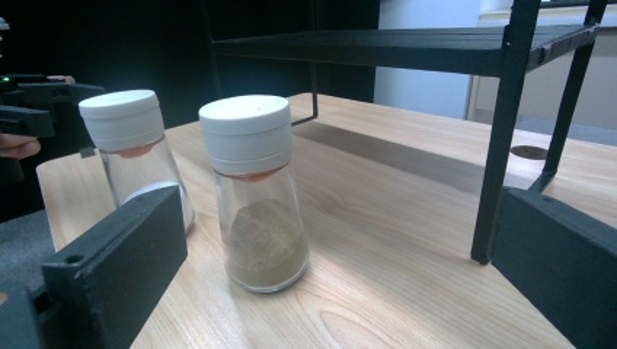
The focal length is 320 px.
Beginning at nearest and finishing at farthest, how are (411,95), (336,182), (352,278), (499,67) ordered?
(499,67)
(352,278)
(336,182)
(411,95)

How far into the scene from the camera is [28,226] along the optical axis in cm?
149.0

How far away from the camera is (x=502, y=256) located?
0.08m

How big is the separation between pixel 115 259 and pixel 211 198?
1.071 feet

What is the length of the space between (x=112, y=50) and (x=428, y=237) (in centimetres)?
133.3

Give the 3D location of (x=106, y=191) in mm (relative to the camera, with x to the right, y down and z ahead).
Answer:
(-269, 23, 422)

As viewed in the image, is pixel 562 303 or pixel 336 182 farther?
pixel 336 182

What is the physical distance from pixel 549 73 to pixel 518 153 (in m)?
1.14

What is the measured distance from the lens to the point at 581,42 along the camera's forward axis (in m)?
0.27

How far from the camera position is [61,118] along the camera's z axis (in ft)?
3.85

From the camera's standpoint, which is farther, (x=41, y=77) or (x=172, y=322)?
(x=41, y=77)

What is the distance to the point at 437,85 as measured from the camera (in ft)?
5.64

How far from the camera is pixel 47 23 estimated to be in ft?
3.43

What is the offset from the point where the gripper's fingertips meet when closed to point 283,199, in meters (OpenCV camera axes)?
(-0.025, 0.011, 0.099)

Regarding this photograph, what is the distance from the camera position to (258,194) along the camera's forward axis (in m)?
0.20

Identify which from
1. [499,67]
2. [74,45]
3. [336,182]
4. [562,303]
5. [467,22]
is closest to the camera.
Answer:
[562,303]

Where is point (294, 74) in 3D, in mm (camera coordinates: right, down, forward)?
(-68, -512, 1628)

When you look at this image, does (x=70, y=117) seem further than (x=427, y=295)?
Yes

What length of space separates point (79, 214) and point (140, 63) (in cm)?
107.6

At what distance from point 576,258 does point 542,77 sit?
5.183ft

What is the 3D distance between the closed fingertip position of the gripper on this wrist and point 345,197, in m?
0.25

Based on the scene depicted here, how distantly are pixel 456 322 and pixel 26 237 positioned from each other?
182.6cm

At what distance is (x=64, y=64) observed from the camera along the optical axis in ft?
3.64

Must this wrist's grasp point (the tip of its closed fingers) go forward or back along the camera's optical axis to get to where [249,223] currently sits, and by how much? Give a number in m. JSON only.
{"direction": "forward", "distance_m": 0.097}

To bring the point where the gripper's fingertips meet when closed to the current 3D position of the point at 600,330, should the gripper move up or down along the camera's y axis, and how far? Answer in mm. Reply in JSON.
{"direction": "down", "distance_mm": 22}

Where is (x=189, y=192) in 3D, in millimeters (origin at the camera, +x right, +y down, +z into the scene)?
(-150, 23, 402)

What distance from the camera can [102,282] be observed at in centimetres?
6.4
